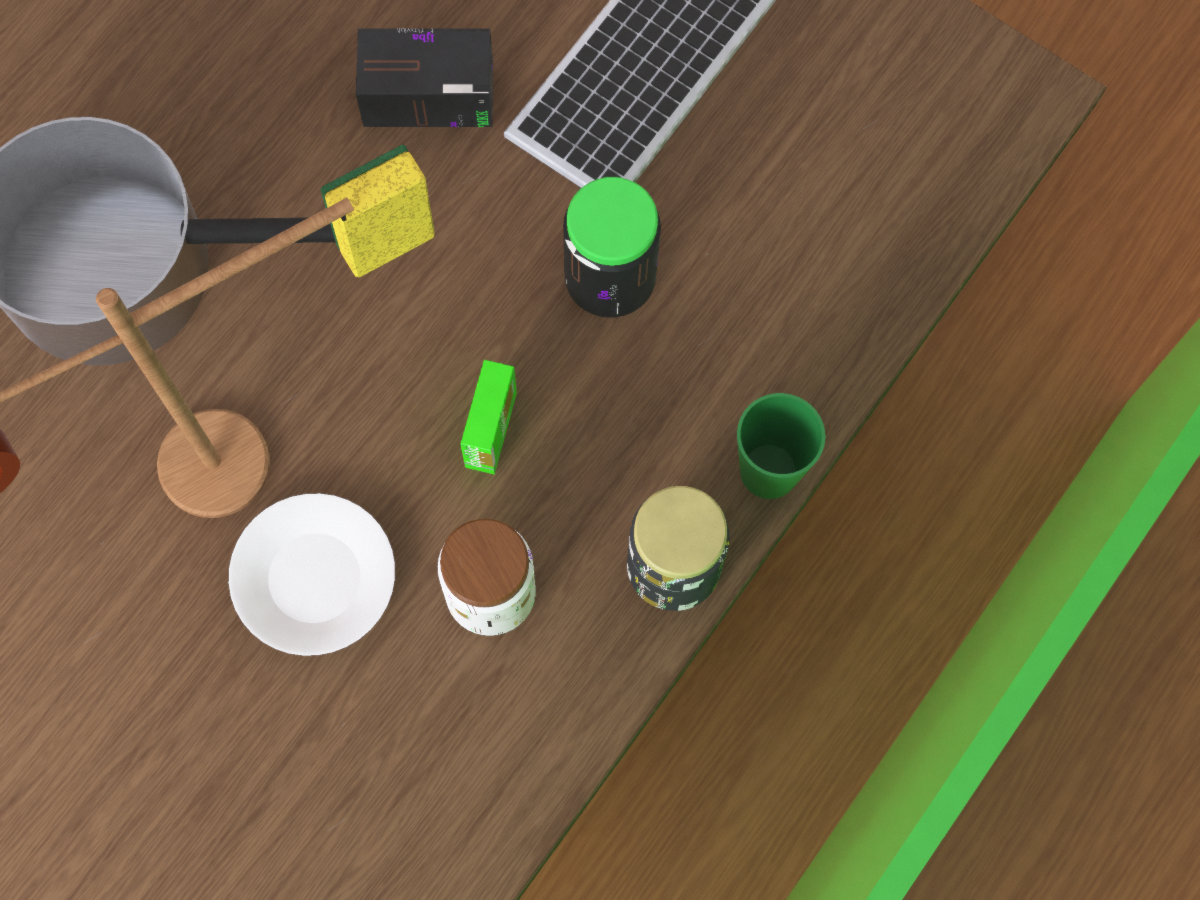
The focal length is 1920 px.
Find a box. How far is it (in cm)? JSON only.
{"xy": [425, 77], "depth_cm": 179.3}
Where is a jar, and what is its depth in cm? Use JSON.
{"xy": [487, 576], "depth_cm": 160.1}
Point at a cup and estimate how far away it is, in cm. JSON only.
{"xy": [778, 443], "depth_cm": 175.2}
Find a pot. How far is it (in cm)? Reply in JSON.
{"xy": [103, 234], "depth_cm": 181.3}
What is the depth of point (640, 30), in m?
1.87
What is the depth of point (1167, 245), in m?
2.49
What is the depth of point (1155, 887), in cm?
225.2
